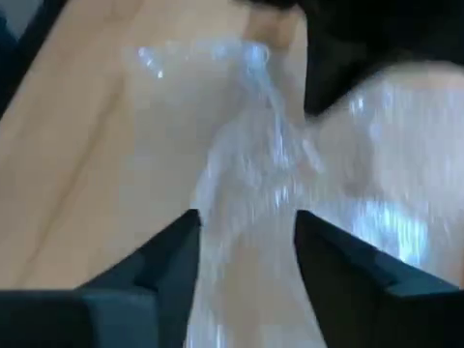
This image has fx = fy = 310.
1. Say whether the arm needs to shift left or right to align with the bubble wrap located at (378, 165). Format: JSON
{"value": "right"}
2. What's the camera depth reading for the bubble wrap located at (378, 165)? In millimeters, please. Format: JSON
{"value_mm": 241}
